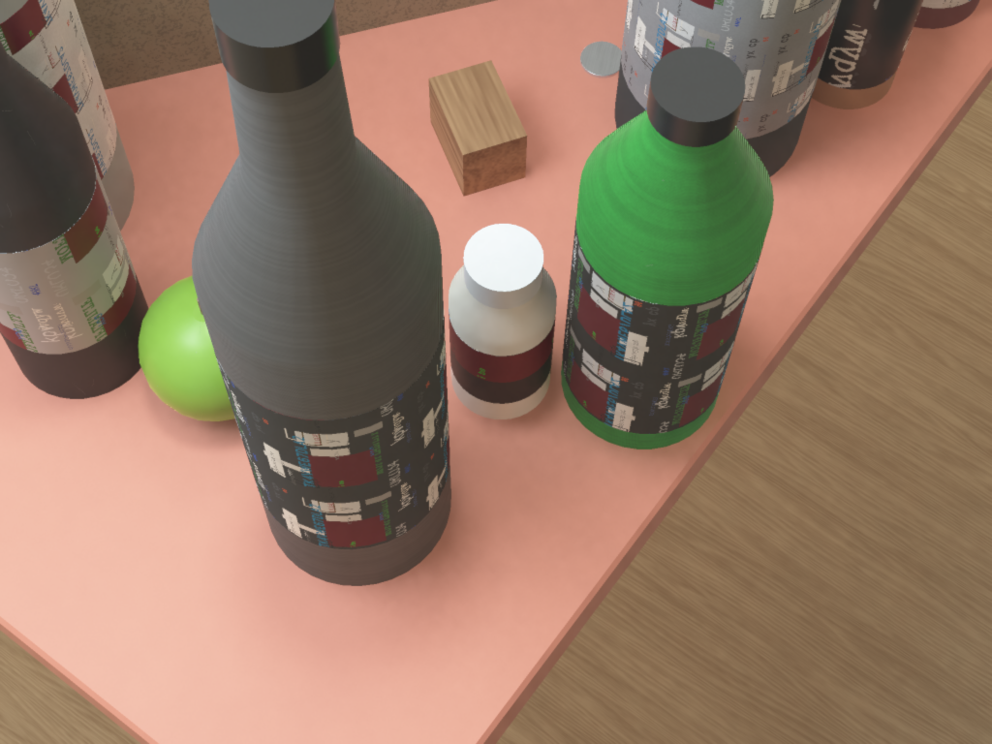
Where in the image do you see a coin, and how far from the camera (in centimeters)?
(601, 59), 74.1 centimeters

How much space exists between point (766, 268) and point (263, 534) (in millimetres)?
250

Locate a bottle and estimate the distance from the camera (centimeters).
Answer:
[502, 324], 58.8 centimeters

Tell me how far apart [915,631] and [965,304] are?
0.367m

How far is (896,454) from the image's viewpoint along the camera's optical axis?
1524 mm

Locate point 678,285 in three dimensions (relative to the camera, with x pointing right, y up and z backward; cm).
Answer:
(6.3, 3.0, -52.9)

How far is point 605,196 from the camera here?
0.524m

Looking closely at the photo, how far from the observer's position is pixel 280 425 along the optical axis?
19.43 inches

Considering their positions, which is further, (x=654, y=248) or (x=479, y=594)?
(x=479, y=594)

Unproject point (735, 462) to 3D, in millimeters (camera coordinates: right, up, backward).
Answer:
(236, -89, -1518)

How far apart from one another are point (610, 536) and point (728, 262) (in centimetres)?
15.0

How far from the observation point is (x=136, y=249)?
2.264 feet

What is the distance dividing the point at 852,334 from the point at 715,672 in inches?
15.51

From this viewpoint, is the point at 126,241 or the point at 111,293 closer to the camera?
the point at 111,293

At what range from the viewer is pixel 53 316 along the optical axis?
0.594m

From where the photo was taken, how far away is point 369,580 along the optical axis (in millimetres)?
613

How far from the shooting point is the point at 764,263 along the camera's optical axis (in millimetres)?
690

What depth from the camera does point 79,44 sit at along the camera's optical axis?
0.608 meters

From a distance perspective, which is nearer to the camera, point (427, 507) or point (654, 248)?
point (654, 248)
